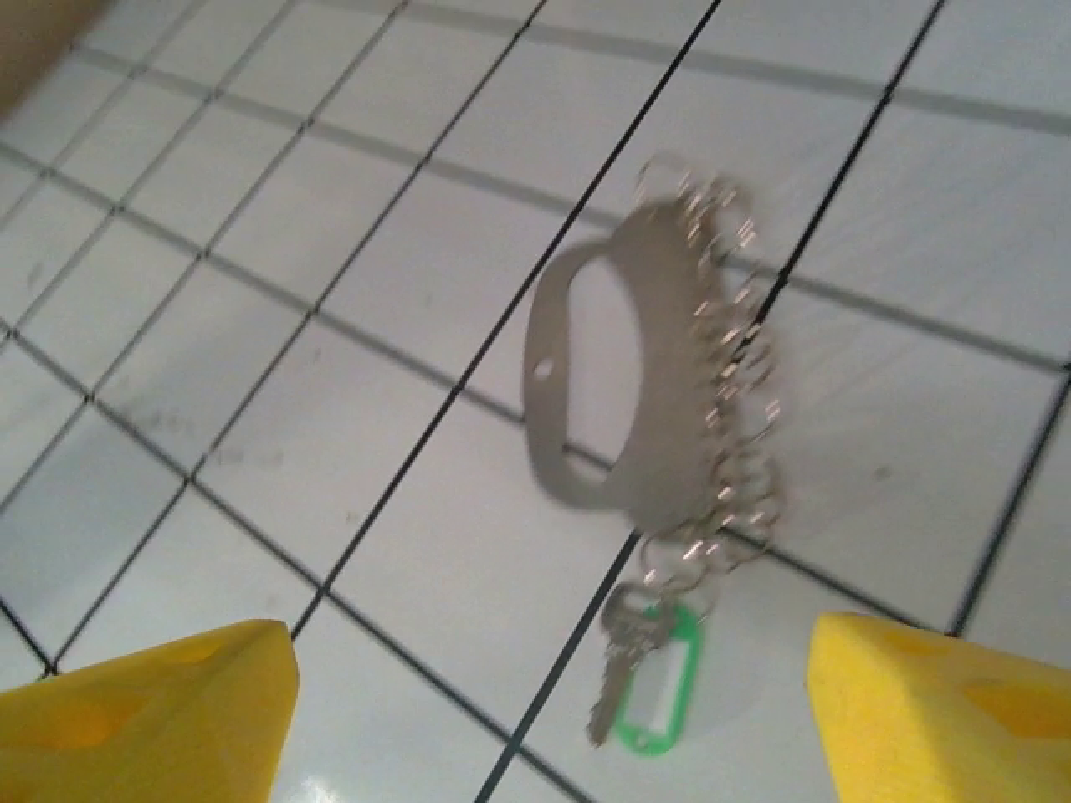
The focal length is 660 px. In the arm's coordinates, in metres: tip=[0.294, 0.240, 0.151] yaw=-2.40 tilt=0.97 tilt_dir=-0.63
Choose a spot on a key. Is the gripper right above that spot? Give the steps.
Key: at (618, 661)
Where the gripper would land: (676, 704)
Error right in the picture ~ -0.018 m
Error up in the picture ~ 0.014 m
Picture right, in the arm's axes = (cos(yaw), sin(yaw)) = (cos(-2.40), sin(-2.40)) = (-0.737, -0.675)
Picture up, in the arm's axes = (-sin(yaw), cos(yaw)) = (0.675, -0.737)
Move = error right * picture right + error up * picture up = -0.018 * (-0.737, -0.675) + 0.014 * (0.675, -0.737) = (0.023, 0.002) m
Target = tip + move = (0.294, 0.240) + (0.023, 0.002) = (0.317, 0.242) m
Distance to move = sqrt(0.023**2 + 0.002**2) = 0.023 m
Lined up (within 0.02 m)? 0.023 >= 0.02, so no
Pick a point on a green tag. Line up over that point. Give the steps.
Green tag: at (658, 686)
Where the gripper would land: (676, 704)
Error right in the picture ~ -0.005 m
Error up in the picture ~ 0.006 m
Picture right, in the arm's axes = (cos(yaw), sin(yaw)) = (cos(-2.40), sin(-2.40)) = (-0.737, -0.675)
Picture up, in the arm's axes = (-sin(yaw), cos(yaw)) = (0.675, -0.737)
Move = error right * picture right + error up * picture up = -0.005 * (-0.737, -0.675) + 0.006 * (0.675, -0.737) = (0.008, -0.001) m
Target = tip + move = (0.294, 0.240) + (0.008, -0.001) = (0.302, 0.239) m
Distance to move = sqrt(0.008**2 + (-0.001)**2) = 0.008 m
Lined up before moving (within 0.02 m)? 0.008 < 0.02, so yes
